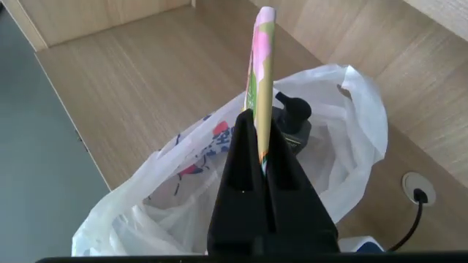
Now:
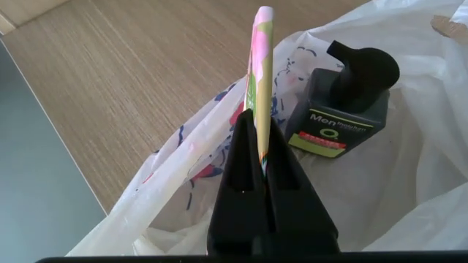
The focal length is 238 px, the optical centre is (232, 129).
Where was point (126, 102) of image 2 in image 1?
[135, 115]
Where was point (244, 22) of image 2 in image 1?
[227, 70]
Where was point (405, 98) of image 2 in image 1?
[328, 132]
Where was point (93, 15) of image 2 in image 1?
[114, 48]
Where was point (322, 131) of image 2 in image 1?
hidden
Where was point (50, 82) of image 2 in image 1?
[74, 92]
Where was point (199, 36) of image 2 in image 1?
[194, 75]
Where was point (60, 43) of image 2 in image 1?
[85, 64]
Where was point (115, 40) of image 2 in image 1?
[130, 69]
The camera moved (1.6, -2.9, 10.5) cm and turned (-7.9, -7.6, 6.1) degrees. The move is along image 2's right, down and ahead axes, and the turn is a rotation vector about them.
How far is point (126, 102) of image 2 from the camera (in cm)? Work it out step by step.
In image 1: (135, 115)
Lens distortion: small
Corrected for the turn = (135, 115) rotated by (7.9, 7.6, -6.1) degrees = (166, 91)
Parallax in x = 166 - 126 = 40 px
Pixels from centre = 166 - 232 = -66 px
Depth = (focal length * move right - pixels from centre * move ahead) / parallax = (238 * 1.6 - (-66) * 10.5) / 40 = (380.8 - (-693)) / 40 = 1073.8 / 40 = 26.8 cm
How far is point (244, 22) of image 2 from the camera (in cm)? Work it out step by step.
In image 1: (227, 70)
Lens distortion: small
Corrected for the turn = (227, 70) rotated by (7.9, 7.6, -6.1) degrees = (251, 33)
Parallax in y = 33 - 22 = 11 px
Pixels from centre = 33 - 129 = -96 px
Depth = (focal length * move down - pixels from centre * move ahead) / parallax = (238 * (-2.9) - (-96) * 10.5) / 11 = (-690.2 - (-1008)) / 11 = 317.8 / 11 = 28.9 cm
